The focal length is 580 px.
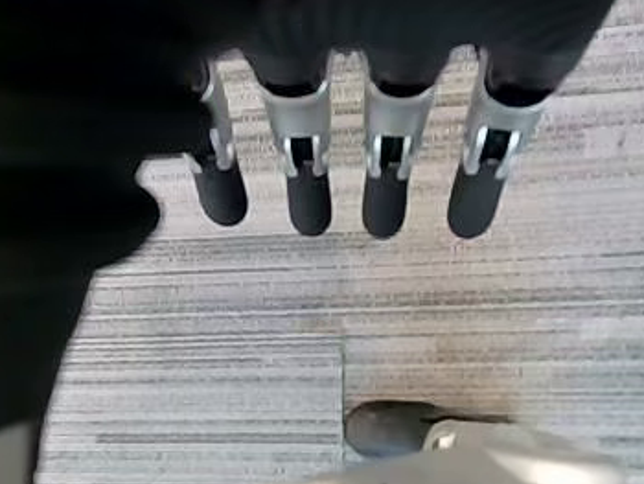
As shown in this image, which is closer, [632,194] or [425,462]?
[425,462]

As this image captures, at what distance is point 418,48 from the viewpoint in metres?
0.11

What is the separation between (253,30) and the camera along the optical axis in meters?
0.10

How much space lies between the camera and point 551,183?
589mm

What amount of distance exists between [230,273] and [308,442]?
0.655 ft

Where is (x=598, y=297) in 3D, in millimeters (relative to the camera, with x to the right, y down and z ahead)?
(272, 55, 564)

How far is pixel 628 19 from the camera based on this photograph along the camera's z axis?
60.1 centimetres

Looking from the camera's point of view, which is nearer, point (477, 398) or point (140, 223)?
point (140, 223)

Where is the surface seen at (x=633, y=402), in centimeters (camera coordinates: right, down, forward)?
(30.2, 15.5, 54.4)

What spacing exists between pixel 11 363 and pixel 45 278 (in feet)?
0.05

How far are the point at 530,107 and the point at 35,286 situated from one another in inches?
4.47

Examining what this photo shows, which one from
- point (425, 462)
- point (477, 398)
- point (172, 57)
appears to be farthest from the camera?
point (477, 398)

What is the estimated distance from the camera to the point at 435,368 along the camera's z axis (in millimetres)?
579

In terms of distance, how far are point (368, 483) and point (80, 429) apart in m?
0.56

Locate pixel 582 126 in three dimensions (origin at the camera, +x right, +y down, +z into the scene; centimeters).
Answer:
(25.8, -11.3, 59.2)

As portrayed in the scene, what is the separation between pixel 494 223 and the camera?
59.2cm

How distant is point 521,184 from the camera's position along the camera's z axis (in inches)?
23.33

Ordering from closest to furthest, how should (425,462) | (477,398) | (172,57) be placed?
1. (172,57)
2. (425,462)
3. (477,398)

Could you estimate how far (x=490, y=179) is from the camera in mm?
184

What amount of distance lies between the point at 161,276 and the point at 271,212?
143 mm

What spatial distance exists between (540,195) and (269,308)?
0.30m

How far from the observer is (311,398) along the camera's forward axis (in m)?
0.59

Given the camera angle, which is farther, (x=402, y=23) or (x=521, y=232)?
(x=521, y=232)
